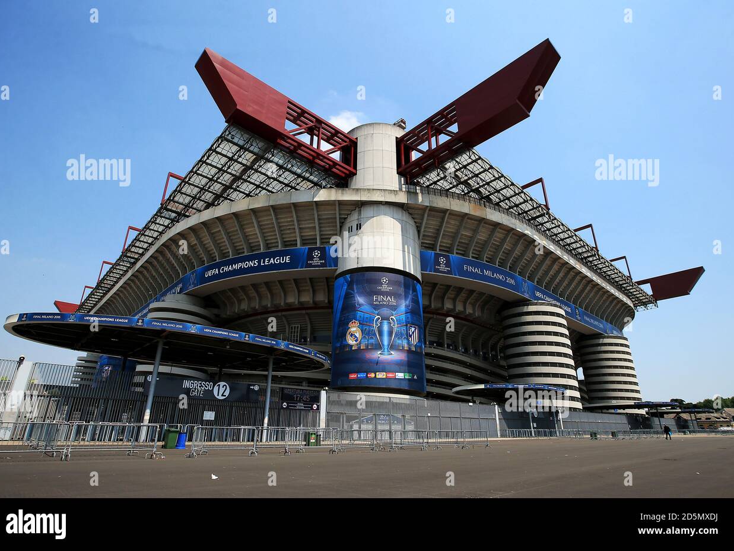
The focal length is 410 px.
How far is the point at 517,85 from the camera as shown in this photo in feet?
111

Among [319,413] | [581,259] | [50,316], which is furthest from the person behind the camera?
[581,259]

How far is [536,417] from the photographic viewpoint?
4398cm

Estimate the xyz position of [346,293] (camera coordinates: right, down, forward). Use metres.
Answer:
(-1.94, 1.67, 38.23)

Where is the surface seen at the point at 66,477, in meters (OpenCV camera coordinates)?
(-5.57, 3.74, 7.56)

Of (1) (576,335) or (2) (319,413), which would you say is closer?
(2) (319,413)

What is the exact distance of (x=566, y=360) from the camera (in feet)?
167

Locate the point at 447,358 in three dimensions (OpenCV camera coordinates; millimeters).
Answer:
(9943, 10338, 51256)

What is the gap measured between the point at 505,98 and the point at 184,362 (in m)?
32.8

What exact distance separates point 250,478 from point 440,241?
133 feet

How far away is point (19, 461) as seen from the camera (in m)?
10.9

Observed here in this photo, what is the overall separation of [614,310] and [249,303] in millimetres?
62807

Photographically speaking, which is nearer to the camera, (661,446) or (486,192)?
(661,446)

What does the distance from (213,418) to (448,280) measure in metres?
29.4

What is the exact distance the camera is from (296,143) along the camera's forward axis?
124 feet

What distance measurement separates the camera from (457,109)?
126ft

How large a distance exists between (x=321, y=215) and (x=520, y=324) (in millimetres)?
27806

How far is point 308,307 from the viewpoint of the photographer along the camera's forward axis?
47.5 metres

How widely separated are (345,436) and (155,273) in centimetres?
4250

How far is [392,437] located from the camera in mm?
22162

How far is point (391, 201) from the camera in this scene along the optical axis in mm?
41531
